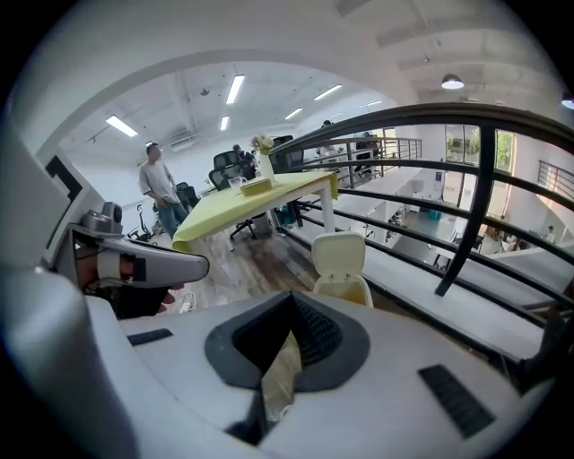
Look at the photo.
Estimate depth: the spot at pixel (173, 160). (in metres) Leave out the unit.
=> 3.89
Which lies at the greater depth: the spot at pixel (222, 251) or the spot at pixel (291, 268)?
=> spot at pixel (222, 251)
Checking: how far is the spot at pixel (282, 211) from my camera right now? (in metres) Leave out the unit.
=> 1.72
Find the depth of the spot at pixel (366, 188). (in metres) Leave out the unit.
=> 2.26
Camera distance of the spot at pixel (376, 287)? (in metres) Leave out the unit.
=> 0.74
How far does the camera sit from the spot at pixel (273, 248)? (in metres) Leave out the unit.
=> 1.53
